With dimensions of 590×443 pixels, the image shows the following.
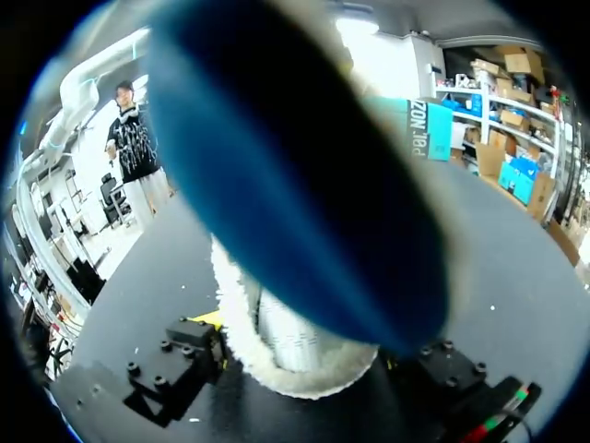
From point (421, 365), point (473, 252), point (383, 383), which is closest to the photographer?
point (421, 365)

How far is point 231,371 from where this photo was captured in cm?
8.5

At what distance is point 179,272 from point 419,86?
13.207 feet

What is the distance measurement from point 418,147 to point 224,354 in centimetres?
50.0

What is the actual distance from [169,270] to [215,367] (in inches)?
5.57

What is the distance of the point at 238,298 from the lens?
73 millimetres

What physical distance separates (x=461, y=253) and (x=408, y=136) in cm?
33.7

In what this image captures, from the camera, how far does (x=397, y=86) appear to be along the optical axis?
7.441ft

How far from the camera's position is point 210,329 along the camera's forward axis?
0.068m

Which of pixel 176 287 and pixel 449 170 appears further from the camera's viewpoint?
pixel 449 170

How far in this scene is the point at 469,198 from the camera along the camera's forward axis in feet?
0.712

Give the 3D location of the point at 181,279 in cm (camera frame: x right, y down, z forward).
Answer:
(-11.8, 4.1, 14.9)

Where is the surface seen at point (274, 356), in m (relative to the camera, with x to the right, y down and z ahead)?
(-0.012, 0.045, 0.062)

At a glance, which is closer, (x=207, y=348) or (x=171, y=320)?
(x=207, y=348)

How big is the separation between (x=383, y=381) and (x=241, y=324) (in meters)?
0.077

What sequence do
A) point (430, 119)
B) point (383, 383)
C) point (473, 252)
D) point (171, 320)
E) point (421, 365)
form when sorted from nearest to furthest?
point (421, 365) < point (383, 383) < point (171, 320) < point (473, 252) < point (430, 119)

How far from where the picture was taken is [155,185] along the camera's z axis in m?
1.368

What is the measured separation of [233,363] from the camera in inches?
3.53

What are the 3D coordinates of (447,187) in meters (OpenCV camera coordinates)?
(0.230, -0.078, 0.251)

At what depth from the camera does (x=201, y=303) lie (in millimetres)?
127

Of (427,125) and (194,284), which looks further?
(427,125)

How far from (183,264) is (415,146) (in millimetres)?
490

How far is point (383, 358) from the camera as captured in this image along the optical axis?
8.2 centimetres
